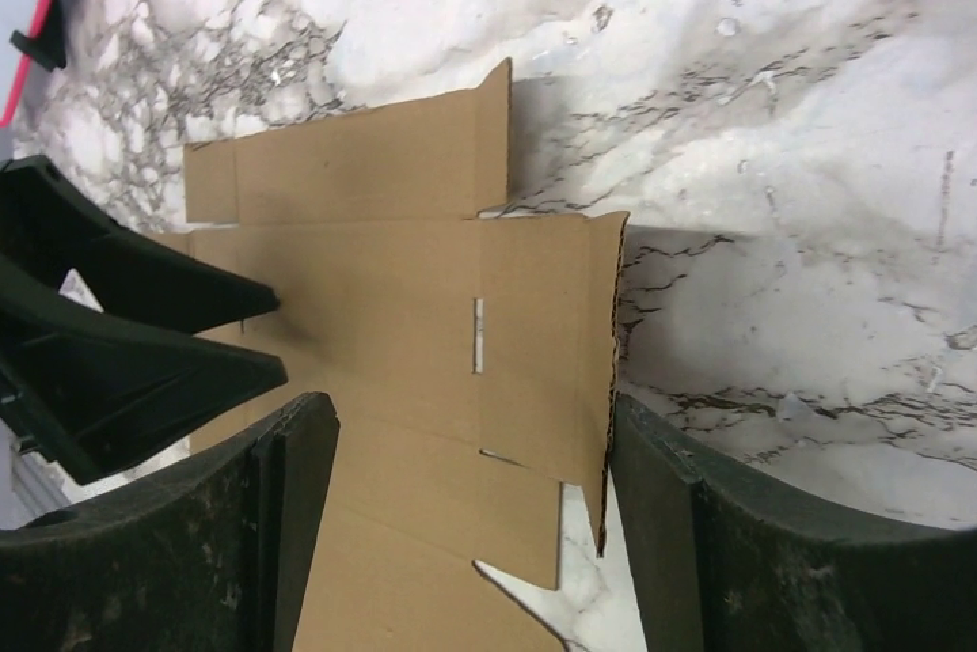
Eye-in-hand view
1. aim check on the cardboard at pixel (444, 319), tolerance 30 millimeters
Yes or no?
no
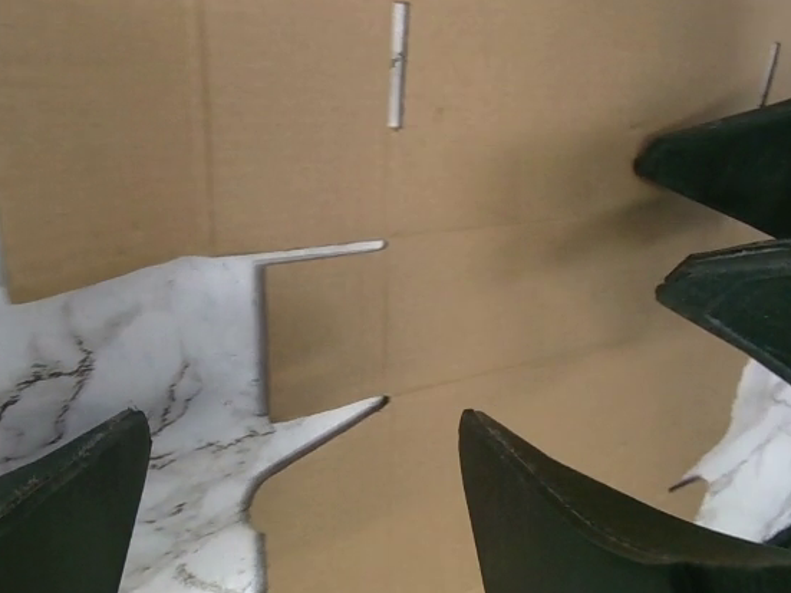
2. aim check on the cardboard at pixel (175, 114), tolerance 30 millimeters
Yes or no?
no
